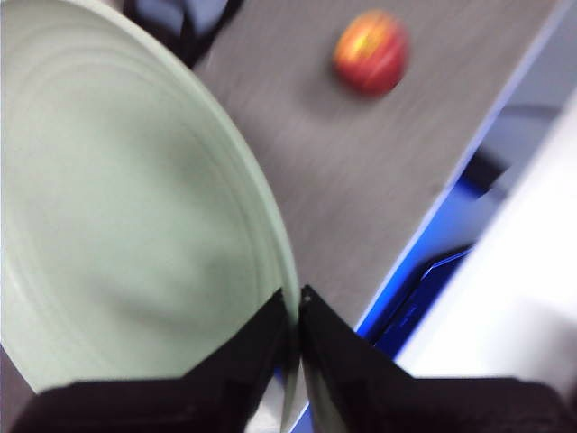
[request] Let me know the depth of pixel (546, 268). (in cm) Round it.
[reply] 38 centimeters.
[request] Locate the pale green plate with one point.
[reply] (127, 207)
[request] Locate the apple with one point.
[reply] (371, 53)
